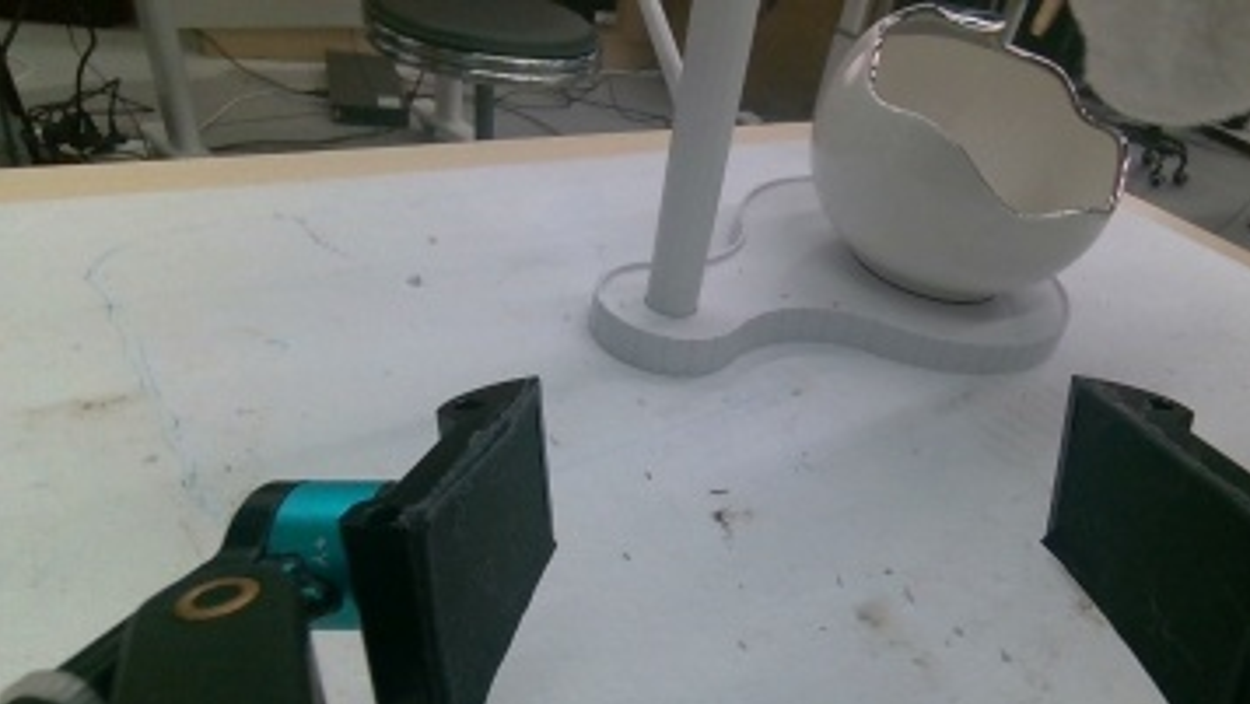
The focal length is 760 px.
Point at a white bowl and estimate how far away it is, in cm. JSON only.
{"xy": [968, 169], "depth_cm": 28.3}
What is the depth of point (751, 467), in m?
0.249
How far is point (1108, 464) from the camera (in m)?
0.093
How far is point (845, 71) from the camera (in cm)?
31.4
